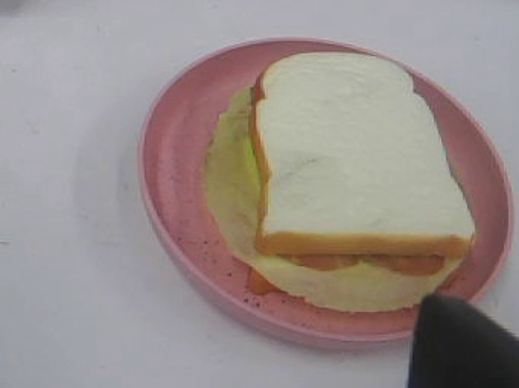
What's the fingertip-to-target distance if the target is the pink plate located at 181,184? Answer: Roughly 0.307 m.
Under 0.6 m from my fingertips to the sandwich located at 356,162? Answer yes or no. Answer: Yes.
